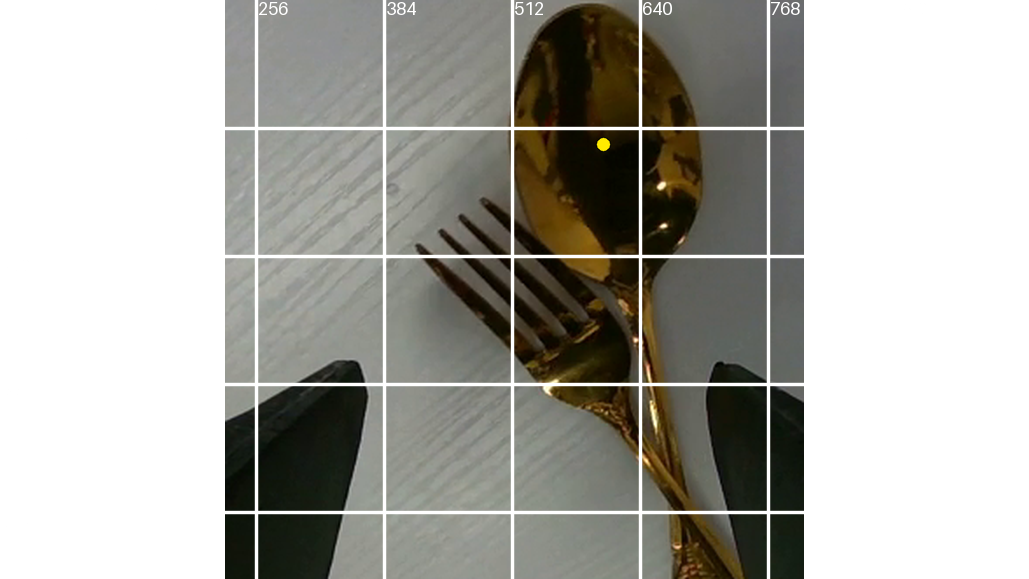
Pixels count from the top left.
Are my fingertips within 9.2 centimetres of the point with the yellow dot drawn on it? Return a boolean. true
